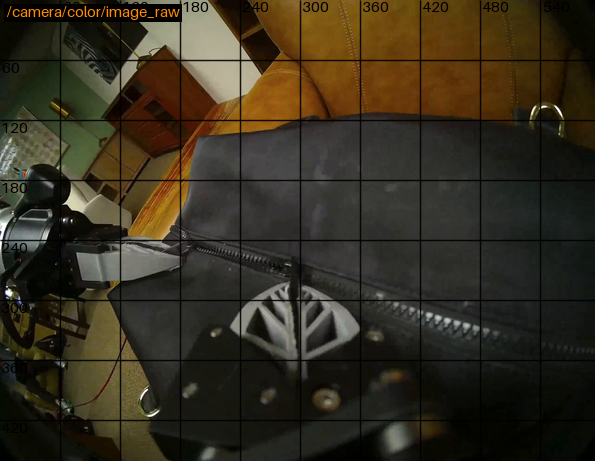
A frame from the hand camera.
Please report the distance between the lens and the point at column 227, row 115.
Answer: 1.15 metres.
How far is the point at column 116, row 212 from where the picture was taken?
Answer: 2.08 metres.
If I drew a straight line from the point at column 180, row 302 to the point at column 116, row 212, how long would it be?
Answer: 2.59 metres.
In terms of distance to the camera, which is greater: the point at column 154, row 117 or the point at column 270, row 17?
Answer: The point at column 154, row 117.
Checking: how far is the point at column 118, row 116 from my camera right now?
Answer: 2.54 metres.
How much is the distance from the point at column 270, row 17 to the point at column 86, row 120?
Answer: 3.98 metres.
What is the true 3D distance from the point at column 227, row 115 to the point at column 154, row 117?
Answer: 1.71 metres.
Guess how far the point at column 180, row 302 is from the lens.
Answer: 0.15 metres.
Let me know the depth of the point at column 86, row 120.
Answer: 2.77 metres.
